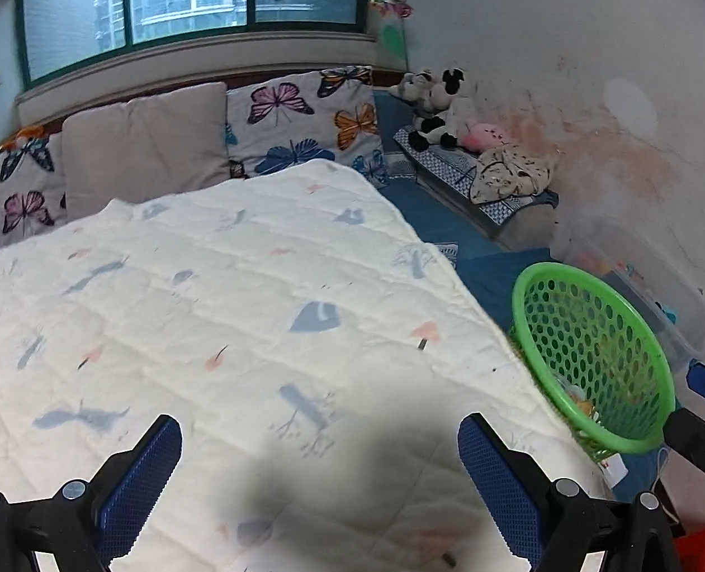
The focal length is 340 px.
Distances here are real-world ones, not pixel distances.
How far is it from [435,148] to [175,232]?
43.13 inches

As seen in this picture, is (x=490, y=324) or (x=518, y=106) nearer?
(x=490, y=324)

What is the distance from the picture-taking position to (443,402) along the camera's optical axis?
0.25 metres

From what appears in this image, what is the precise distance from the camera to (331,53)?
1.66 m

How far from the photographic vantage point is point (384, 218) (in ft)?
1.50

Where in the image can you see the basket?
(637, 343)

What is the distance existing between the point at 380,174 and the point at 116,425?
1.24m

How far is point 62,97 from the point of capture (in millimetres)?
1122

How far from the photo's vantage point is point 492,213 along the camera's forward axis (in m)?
0.99

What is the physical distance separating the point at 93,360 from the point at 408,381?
281mm

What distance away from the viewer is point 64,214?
83.9 cm

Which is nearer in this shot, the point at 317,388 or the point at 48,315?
the point at 317,388

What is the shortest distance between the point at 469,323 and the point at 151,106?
1.11m

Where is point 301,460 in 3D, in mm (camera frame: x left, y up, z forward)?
(32, -115, 206)

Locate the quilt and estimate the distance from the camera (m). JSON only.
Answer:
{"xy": [207, 304], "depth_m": 0.310}

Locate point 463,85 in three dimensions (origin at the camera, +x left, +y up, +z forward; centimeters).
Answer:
(-43.2, 76.3, 109.5)

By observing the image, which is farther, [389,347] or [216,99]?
[216,99]

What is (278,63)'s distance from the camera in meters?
1.59

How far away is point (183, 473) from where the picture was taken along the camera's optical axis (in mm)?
185
